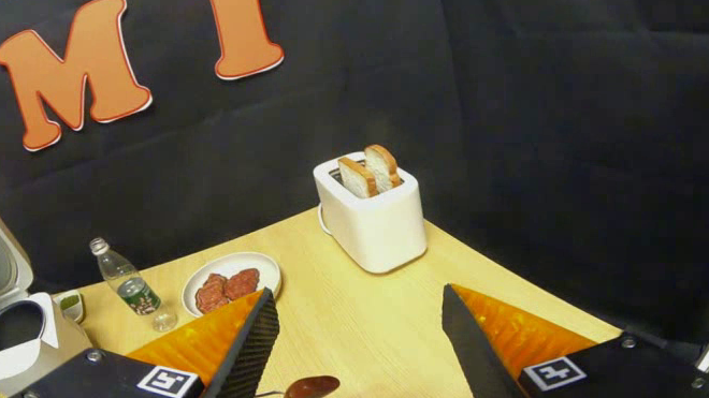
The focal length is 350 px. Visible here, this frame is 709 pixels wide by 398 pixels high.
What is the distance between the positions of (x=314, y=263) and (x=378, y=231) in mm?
184

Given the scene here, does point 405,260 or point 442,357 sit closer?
point 442,357

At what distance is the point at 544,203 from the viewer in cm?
80.5

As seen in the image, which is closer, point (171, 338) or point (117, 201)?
point (171, 338)

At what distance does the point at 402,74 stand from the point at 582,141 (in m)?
0.51

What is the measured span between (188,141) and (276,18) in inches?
14.87

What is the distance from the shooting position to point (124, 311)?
579 millimetres

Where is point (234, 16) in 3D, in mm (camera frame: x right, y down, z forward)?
(-269, -445, 629)

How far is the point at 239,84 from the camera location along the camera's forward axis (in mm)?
705

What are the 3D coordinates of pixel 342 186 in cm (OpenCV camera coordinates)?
(-1.9, -2.2, 54.0)

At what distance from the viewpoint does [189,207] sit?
0.78 m

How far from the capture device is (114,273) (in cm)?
44.6

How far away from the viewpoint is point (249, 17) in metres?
0.65

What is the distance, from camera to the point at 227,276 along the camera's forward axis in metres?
0.64

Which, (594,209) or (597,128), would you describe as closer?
(597,128)

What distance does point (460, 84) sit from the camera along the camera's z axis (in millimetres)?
862

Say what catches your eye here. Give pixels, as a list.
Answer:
- white rice cooker (15, 333)
